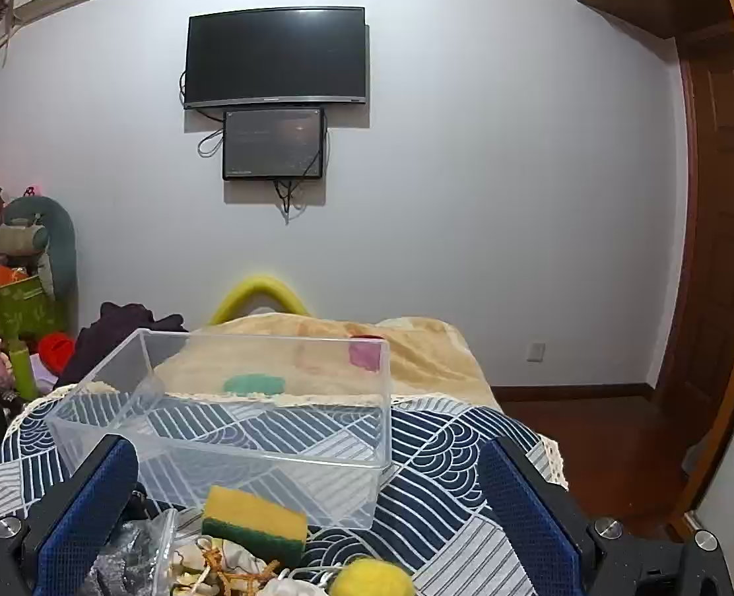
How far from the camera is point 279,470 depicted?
0.229 meters

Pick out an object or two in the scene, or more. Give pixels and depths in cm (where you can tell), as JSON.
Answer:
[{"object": "yellow-green sponge", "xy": [255, 523], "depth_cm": 21.0}, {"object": "yellow felt ball", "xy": [371, 595], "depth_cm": 18.0}, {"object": "clear plastic bin", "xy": [387, 399]}, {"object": "beige blanket", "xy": [423, 353], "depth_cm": 89.9}]

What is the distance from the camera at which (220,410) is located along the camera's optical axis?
1.224ft

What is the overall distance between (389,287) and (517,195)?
70.4 centimetres

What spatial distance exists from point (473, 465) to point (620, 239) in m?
1.937

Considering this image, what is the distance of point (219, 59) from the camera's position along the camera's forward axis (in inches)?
54.17

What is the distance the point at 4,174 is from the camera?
1.398 meters

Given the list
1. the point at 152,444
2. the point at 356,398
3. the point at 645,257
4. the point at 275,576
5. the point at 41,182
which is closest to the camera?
the point at 275,576

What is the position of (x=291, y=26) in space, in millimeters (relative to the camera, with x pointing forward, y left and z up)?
(1368, 257, 1105)

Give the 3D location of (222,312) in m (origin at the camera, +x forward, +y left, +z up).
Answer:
(1.680, 0.618, -0.058)

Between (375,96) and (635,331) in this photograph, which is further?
(635,331)

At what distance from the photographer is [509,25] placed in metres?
1.484

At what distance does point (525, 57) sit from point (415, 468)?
1.870m

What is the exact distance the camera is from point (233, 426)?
35.3cm

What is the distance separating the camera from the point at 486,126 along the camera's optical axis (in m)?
1.595

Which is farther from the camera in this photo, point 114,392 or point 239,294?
point 239,294

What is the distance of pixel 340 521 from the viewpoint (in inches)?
9.88

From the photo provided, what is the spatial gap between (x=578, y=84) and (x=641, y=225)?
0.762 metres
